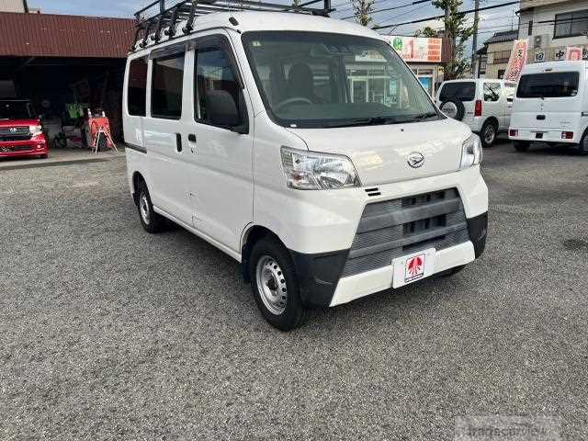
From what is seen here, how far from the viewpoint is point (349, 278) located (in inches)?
112

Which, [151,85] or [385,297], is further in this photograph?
[151,85]

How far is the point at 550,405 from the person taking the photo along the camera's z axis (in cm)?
244

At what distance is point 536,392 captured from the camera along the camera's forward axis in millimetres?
2541

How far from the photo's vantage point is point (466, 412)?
241cm

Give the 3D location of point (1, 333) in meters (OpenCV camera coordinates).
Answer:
(-2.12, 0.82, 3.32)

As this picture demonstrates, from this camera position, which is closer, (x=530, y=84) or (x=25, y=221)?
(x=25, y=221)

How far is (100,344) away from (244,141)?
1.72 m

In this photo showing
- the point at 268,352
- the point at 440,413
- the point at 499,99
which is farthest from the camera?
the point at 499,99

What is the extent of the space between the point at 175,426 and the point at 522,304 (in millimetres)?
2714

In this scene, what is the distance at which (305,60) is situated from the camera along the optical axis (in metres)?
3.38

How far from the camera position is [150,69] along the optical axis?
4.82 m

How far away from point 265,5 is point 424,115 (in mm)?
2038

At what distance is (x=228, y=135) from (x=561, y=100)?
10.5 meters

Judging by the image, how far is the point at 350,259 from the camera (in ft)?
9.30

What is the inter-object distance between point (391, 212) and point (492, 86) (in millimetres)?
12505

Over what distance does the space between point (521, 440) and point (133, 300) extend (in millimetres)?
2953

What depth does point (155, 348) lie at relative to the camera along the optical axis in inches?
122

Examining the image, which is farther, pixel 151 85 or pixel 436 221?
pixel 151 85

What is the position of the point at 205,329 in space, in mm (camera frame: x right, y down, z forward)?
(-645, 793, 3334)

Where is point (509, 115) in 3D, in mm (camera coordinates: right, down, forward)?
(6623, -3234, 14078)

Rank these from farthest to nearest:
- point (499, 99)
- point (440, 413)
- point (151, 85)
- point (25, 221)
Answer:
1. point (499, 99)
2. point (25, 221)
3. point (151, 85)
4. point (440, 413)

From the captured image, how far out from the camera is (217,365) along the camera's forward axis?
288cm
